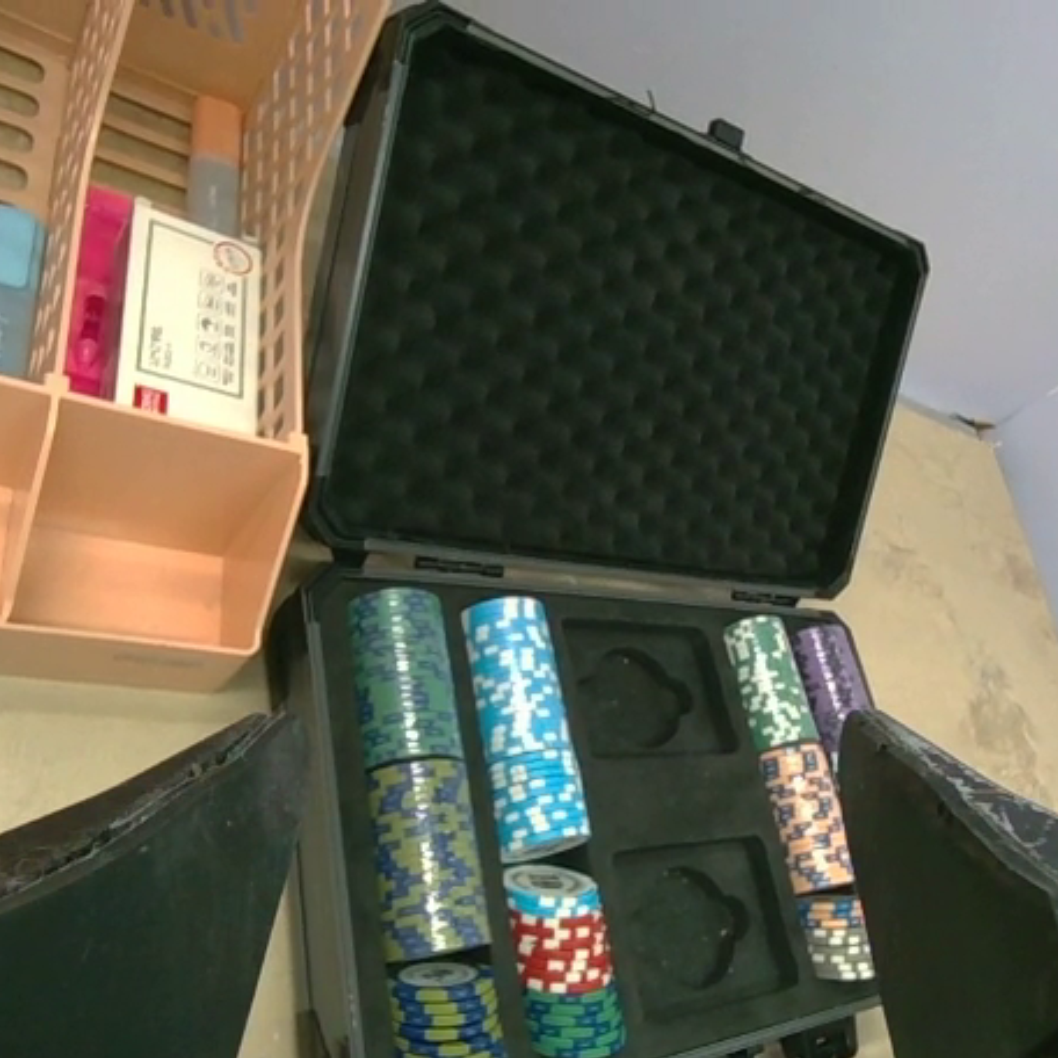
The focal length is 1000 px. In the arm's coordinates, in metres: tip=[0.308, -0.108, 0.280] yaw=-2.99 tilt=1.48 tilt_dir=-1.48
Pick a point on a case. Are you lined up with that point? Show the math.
Case: pixel (616, 314)
Spot straight below the gripper: (107, 1030)
Offset right in the image ~ 0.109 m
Offset up in the image ~ 0.305 m
Image right, in the arm's axes = (cos(yaw), sin(yaw)) = (cos(-2.99), sin(-2.99)) = (-0.989, -0.151)
Image up, in the arm's axes = (-sin(yaw), cos(yaw)) = (0.151, -0.989)
Move = offset right * image right + offset up * image up = 0.109 * (-0.989, -0.151) + 0.305 * (0.151, -0.989) = (-0.062, -0.318) m
New position = tip + move = (0.308, -0.108) + (-0.062, -0.318) = (0.246, -0.426) m
Length of the move = sqrt((-0.062)**2 + (-0.318)**2) = 0.324 m
Lined up (within 0.02 m)? 0.324 >= 0.02, so no
